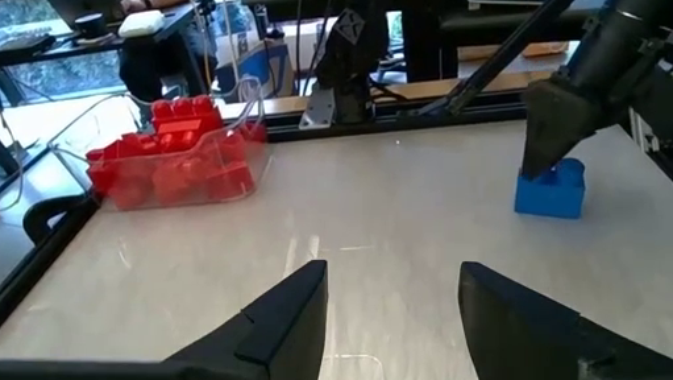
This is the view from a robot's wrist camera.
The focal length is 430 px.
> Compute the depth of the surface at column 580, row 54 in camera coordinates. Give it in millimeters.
I'd estimate 362 mm.
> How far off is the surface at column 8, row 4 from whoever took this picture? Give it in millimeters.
I'd say 3140 mm.
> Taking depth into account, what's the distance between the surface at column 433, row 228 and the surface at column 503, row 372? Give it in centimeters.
About 39.1 cm, straight-line.
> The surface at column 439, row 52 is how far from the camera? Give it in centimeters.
Its depth is about 91.3 cm.
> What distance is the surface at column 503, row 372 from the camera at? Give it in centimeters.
Close to 7.7 cm.
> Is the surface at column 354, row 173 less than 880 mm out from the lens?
Yes
